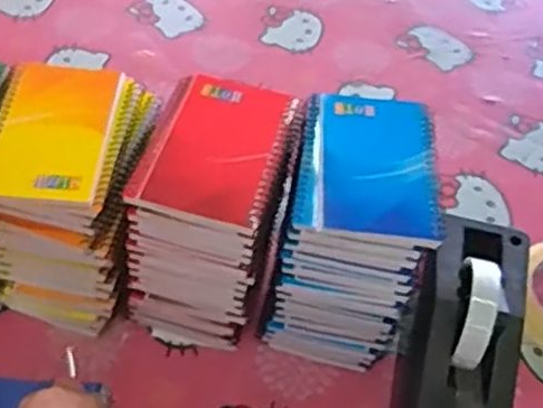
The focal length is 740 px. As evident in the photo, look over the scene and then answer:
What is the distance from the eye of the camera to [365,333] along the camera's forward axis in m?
0.57

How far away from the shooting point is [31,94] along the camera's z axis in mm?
543

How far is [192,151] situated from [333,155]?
0.10m

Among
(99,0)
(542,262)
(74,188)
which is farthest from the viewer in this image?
(99,0)

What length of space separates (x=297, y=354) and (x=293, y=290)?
0.277ft

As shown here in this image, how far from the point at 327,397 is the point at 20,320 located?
25.6 cm

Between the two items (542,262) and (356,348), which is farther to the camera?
(542,262)

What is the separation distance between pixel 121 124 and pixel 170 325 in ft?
0.55

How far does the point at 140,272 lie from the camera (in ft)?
1.80

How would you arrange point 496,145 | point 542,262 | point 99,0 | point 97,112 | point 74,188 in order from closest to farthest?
point 74,188, point 97,112, point 542,262, point 496,145, point 99,0

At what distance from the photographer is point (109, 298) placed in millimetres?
572

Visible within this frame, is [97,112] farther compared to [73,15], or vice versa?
[73,15]

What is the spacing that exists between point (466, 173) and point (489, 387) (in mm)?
277

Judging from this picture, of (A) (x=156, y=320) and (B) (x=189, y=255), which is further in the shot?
(A) (x=156, y=320)

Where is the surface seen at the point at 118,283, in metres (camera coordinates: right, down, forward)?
(-0.118, 0.061, 0.565)

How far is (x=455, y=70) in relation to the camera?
0.85 metres

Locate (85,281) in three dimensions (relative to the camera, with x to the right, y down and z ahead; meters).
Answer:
(-0.142, 0.059, 0.557)

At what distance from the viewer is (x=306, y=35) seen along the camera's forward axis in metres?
0.87

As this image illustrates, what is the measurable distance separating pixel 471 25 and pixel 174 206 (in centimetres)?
57.6

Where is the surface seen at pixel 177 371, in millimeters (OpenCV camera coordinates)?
(-75, 134, 588)

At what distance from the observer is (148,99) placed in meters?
0.57

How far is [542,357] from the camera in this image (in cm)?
63.3

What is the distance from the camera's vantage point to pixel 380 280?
523 mm
